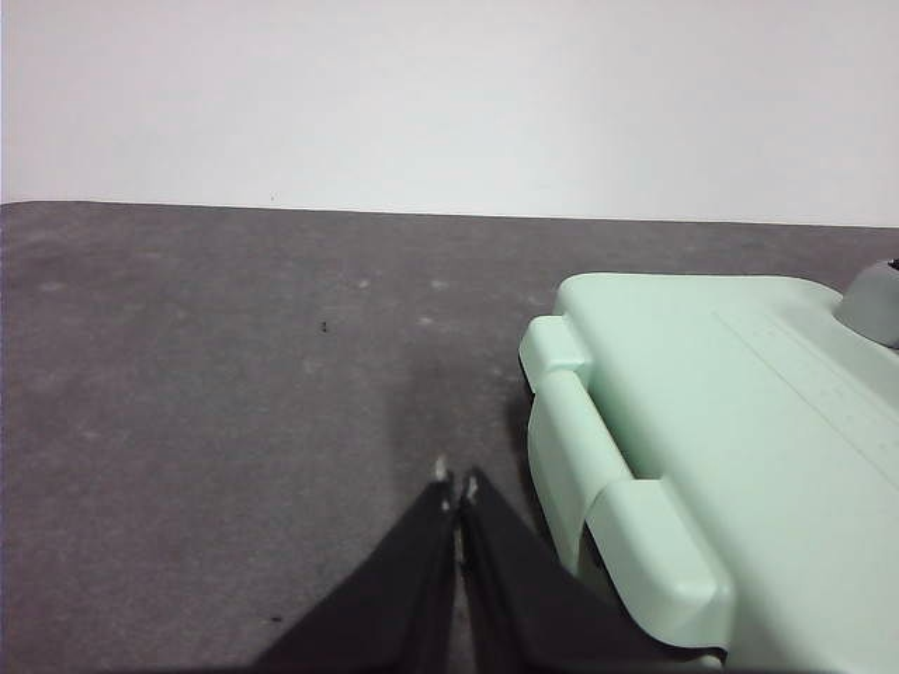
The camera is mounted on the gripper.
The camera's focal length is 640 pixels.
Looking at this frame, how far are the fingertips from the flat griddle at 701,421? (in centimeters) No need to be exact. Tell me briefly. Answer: The flat griddle at 701,421 lies roughly 14 centimetres from the fingertips.
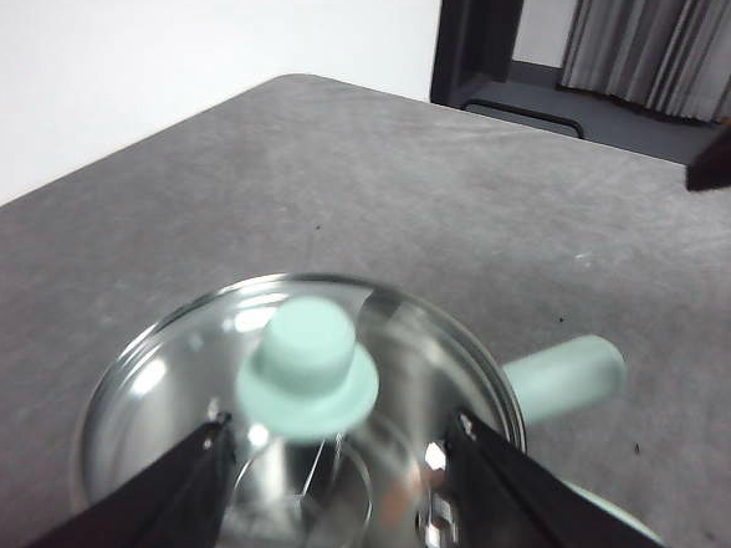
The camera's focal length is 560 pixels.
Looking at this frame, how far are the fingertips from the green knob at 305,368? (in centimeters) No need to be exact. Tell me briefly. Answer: The green knob at 305,368 lies roughly 6 centimetres from the fingertips.
